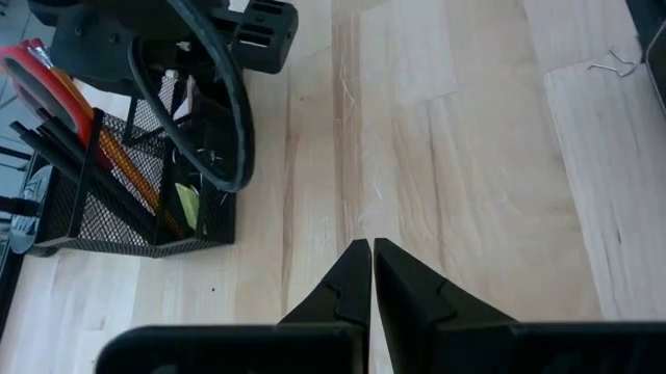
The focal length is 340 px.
For this photo, is the point at column 342, row 99 or the point at column 419, row 224 closer to the camera? -> point at column 419, row 224
For this photo, is the point at column 633, row 168 or the point at column 346, row 107 closer to the camera? -> point at column 633, row 168
For this photo, is the point at column 188, row 205 or the point at column 241, row 41 closer to the camera? -> point at column 241, row 41
